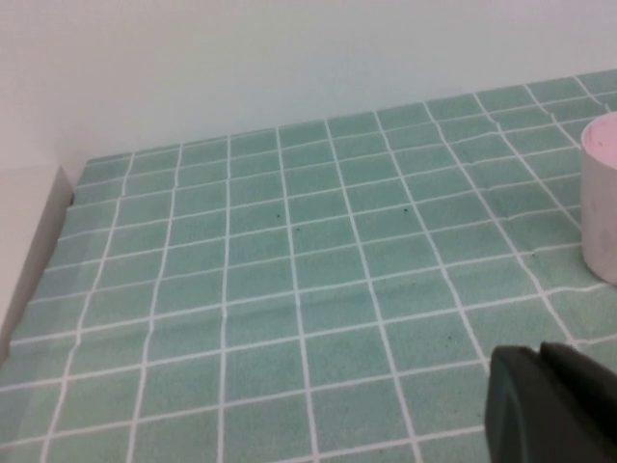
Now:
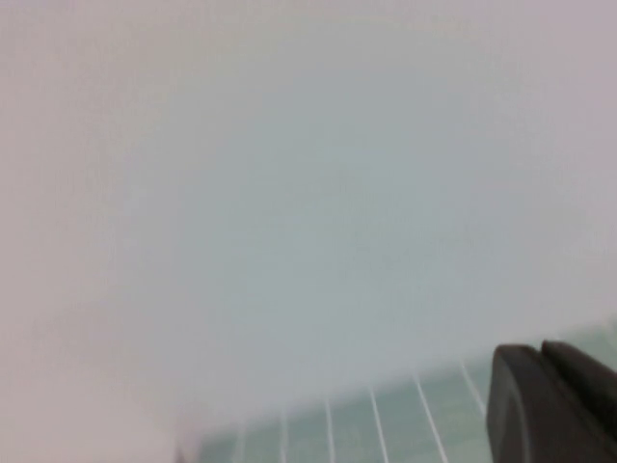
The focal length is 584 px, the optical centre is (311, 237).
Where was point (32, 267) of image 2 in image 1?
out of view
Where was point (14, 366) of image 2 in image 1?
out of view
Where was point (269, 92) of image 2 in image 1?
out of view
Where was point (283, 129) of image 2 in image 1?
out of view
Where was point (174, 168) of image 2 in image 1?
out of view
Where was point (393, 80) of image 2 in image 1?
out of view
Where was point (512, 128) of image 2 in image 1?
out of view
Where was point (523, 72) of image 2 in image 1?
out of view
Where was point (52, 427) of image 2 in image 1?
out of view
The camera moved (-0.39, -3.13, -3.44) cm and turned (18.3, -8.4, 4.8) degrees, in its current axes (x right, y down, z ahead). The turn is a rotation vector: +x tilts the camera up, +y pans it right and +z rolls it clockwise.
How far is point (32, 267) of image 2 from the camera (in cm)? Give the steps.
Same point in image 1: out of view, so can't triangulate
Depth by eye: about 41.2 cm
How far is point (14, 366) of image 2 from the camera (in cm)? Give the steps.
Same point in image 1: out of view, so can't triangulate
Depth by eye: about 45.6 cm
